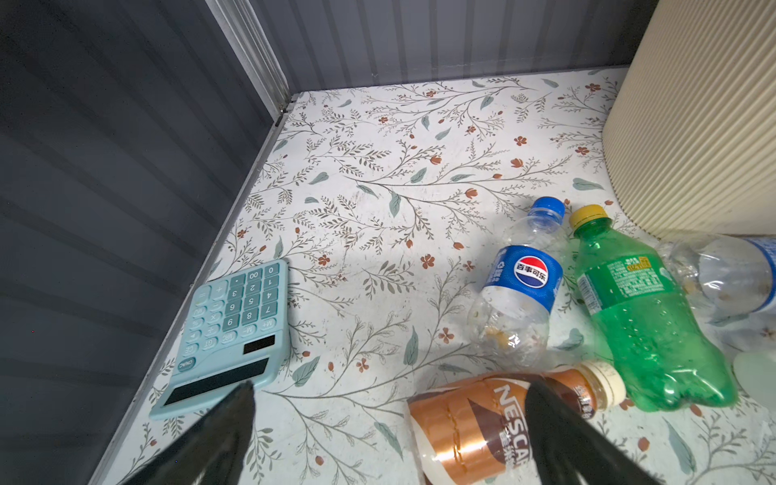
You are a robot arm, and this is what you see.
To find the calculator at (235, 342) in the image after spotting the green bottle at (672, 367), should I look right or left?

Left

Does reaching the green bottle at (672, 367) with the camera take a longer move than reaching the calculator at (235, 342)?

No

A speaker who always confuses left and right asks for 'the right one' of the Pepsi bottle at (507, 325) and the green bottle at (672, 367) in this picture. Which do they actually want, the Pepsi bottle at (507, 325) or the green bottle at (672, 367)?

The Pepsi bottle

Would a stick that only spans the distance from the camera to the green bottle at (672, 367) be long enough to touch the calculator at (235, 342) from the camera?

No

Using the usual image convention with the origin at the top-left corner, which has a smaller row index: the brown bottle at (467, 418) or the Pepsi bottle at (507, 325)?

The Pepsi bottle

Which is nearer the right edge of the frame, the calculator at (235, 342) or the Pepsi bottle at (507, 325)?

The Pepsi bottle

